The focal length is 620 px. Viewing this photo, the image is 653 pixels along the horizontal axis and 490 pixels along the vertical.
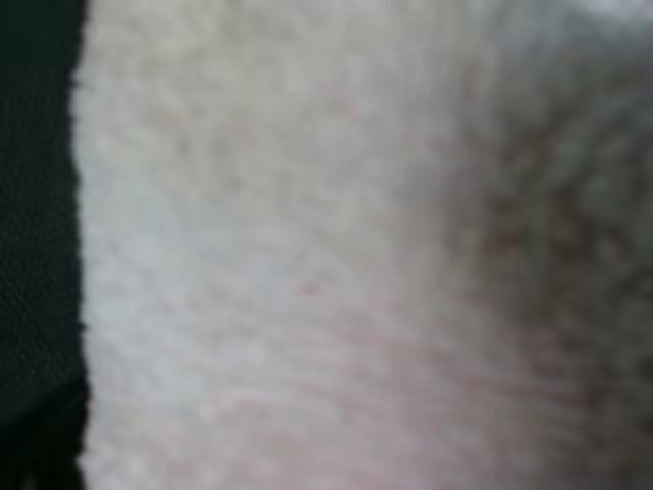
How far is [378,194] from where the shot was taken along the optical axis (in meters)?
0.05
